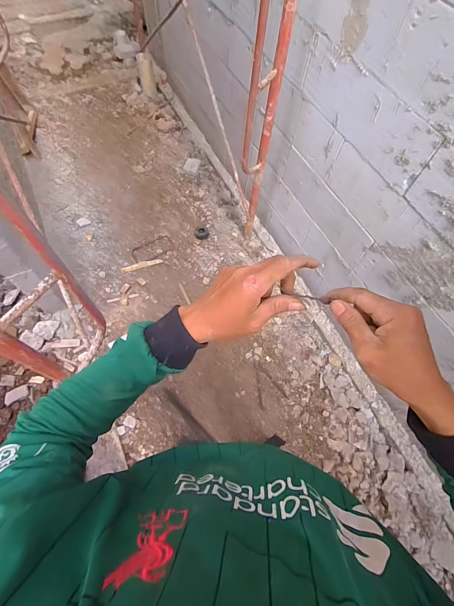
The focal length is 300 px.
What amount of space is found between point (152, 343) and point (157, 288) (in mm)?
1458

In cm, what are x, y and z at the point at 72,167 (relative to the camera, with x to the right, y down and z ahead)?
(-110.3, -97.1, 217.3)

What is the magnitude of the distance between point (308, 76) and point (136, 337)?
48.86 inches

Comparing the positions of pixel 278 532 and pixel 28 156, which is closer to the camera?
pixel 278 532

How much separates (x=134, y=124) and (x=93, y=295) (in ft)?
5.06

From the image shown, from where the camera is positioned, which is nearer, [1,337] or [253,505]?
[253,505]

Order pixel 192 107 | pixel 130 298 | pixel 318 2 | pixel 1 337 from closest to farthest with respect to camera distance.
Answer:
pixel 1 337 < pixel 318 2 < pixel 130 298 < pixel 192 107

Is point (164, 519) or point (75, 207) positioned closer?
point (164, 519)

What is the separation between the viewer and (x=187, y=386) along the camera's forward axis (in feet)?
4.90

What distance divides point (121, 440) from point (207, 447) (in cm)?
109.3

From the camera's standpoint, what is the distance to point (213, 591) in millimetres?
202

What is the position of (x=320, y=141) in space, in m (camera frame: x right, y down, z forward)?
(0.371, -0.641, 1.208)

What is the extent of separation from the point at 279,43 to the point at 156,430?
5.272 feet

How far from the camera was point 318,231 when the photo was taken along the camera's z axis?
4.760 ft

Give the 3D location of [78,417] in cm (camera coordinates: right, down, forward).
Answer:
(-16.7, 12.9, 34.3)

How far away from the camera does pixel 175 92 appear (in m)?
2.42

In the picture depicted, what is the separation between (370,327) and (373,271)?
998 millimetres

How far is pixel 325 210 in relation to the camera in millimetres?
1332

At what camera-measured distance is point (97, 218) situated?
196.4 centimetres

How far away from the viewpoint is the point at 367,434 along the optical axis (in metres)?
1.44

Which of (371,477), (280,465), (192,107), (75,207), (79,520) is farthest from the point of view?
(192,107)

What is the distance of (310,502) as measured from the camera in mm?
309

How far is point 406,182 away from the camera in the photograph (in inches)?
36.73
